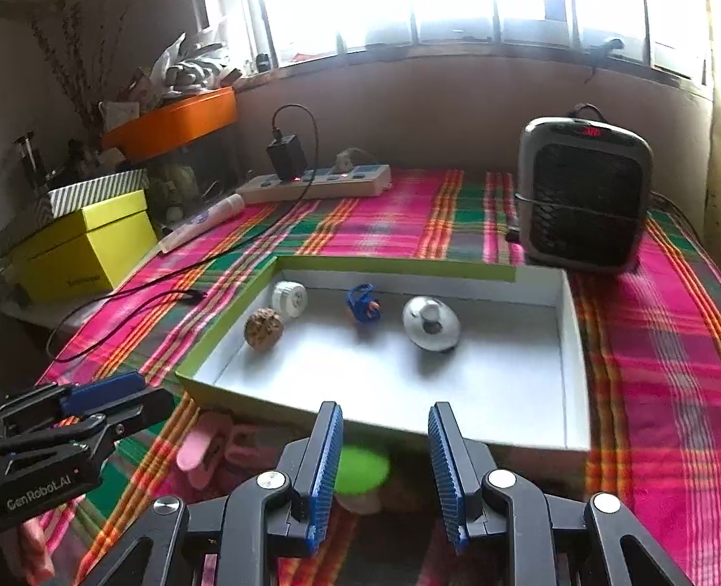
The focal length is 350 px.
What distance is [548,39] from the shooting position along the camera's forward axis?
42.0 cm

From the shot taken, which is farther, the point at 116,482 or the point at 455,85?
the point at 455,85

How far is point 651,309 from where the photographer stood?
226 millimetres

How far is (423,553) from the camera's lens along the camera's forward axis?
13.1 centimetres

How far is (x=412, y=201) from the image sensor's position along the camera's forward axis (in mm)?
454

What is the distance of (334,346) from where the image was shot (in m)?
0.253

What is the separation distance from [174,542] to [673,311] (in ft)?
1.158

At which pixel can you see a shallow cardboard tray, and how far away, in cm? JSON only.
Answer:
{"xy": [573, 340], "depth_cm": 18.3}

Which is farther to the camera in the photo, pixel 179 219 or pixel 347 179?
pixel 179 219

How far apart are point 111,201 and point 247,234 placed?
0.229 metres

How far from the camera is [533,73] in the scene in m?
0.448

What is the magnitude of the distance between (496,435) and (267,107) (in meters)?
0.692

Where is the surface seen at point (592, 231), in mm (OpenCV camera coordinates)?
(190, -55, 245)

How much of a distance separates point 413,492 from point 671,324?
0.817 feet

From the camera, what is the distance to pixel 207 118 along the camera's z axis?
1.767ft

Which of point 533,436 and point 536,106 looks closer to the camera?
point 533,436

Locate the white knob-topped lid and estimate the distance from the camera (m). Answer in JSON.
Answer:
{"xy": [432, 324], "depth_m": 0.228}

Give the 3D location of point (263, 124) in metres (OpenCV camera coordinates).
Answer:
(-0.198, -0.344, 0.645)

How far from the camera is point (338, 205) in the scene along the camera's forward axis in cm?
47.7
